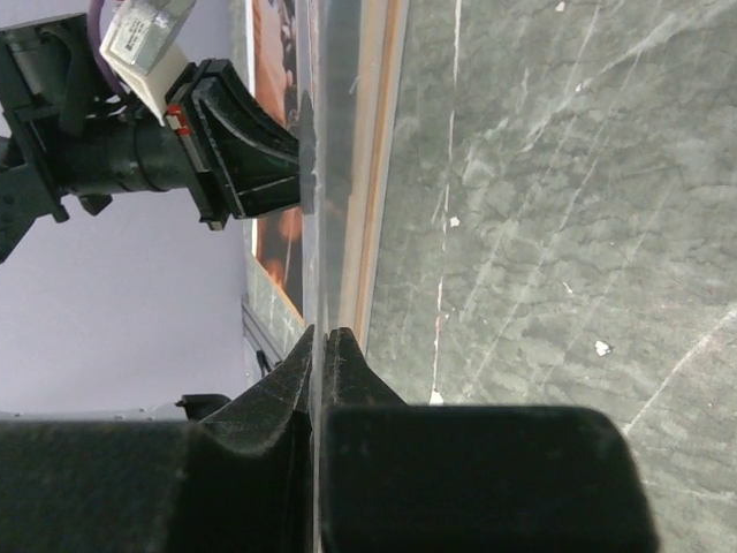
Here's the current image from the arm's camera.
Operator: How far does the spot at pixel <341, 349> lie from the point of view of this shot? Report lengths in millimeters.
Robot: 120 millimeters from the camera.
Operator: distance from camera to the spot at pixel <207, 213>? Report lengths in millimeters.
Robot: That's 345 millimeters.
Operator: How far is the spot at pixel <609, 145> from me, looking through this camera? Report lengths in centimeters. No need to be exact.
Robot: The depth is 20 centimeters.
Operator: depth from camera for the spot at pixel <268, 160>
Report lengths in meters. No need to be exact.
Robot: It's about 0.34 meters away.
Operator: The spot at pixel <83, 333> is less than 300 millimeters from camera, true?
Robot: no
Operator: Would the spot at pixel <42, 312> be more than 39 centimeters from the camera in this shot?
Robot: yes
